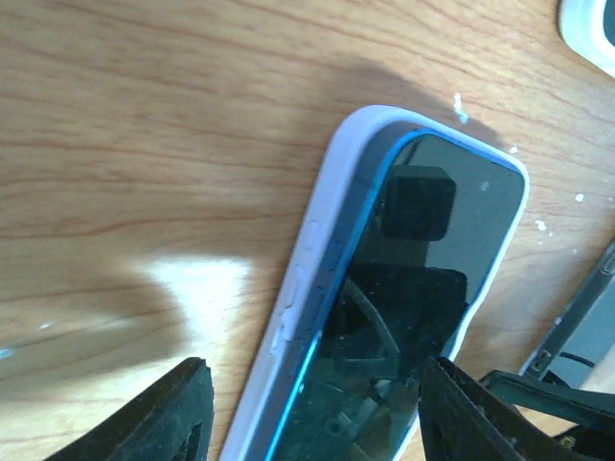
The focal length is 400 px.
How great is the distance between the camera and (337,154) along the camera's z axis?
0.094 meters

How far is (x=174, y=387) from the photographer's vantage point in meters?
0.075

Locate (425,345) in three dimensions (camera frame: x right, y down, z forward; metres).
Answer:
(0.039, 0.038, 0.130)

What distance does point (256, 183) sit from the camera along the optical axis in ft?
0.309

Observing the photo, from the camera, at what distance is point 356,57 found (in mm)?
94

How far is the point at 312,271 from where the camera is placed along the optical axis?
9.7cm

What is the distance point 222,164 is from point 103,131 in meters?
0.024

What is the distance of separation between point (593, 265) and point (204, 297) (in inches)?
8.35

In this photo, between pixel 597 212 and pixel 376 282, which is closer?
pixel 376 282

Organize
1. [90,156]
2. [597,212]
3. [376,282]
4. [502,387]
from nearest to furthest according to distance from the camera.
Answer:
[90,156]
[376,282]
[502,387]
[597,212]

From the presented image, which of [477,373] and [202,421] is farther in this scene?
[477,373]

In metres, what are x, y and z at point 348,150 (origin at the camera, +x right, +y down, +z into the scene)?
(0.009, -0.018, 0.090)

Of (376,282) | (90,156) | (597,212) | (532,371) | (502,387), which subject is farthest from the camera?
(532,371)

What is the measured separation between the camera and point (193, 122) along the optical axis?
0.268 feet

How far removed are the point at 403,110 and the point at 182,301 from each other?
7.2cm

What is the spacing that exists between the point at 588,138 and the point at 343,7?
0.128 metres

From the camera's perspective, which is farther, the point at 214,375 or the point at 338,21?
the point at 214,375

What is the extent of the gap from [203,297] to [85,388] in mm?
34

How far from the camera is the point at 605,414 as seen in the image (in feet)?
0.502

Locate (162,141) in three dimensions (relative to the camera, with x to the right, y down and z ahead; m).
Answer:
(-0.029, -0.018, 0.080)

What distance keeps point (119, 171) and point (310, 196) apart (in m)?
0.045

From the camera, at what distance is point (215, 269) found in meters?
0.098

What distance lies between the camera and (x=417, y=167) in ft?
0.304
